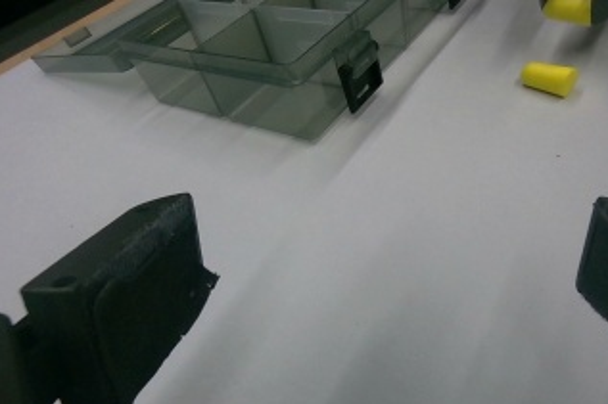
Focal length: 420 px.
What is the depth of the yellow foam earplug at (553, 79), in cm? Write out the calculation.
Real span: about 2.4 cm
Edge pixels: (522, 74), (575, 83)
Span in the image = sqrt((575 - 522)^2 + (83 - 74)^2) = 54 px
Distance from the camera = focal length * real span / span in the image = 420 * 2.4 / 54 = 18.7 cm
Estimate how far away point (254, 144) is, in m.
0.210
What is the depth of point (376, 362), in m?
0.127
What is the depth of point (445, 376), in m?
0.121
